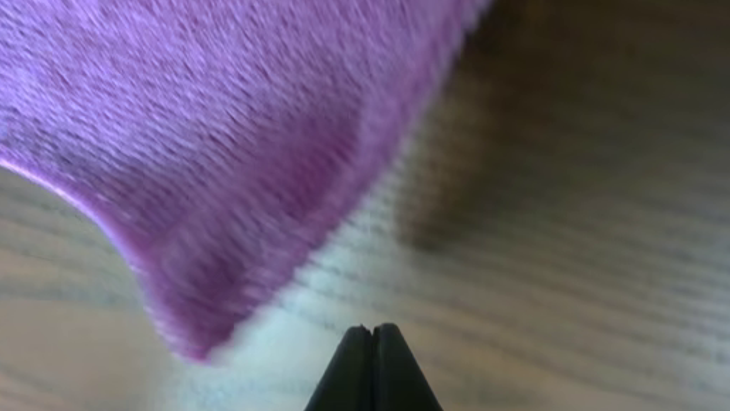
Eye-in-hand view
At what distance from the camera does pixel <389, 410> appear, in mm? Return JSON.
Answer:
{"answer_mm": 62}
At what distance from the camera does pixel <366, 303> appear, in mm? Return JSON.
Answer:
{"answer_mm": 121}
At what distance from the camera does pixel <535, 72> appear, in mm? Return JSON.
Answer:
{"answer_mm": 81}
